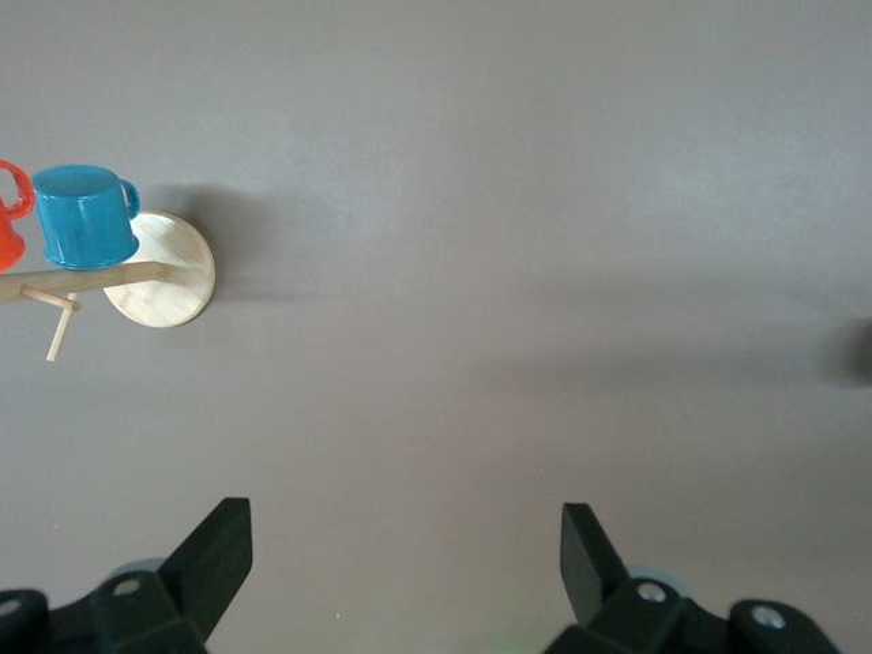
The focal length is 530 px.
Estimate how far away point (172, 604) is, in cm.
10.9
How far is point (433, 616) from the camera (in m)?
0.676
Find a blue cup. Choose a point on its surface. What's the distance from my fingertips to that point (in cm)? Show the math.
Where the fingertips would meet: pixel (407, 532), depth ≈ 16.4 cm
Blue cup: pixel (86, 207), depth ≈ 43.4 cm
Forward = object depth − fingertip depth = 43.4 − 16.4 = 27.0 cm
Right of the fingertips ≈ -28.3 cm
Down from the fingertips ≈ -16.6 cm
Straight-line distance = √(forward² + right² + down²) = √(27.0² + (-28.3)² + (-16.6)²) = 42.5 cm
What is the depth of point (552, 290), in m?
0.596
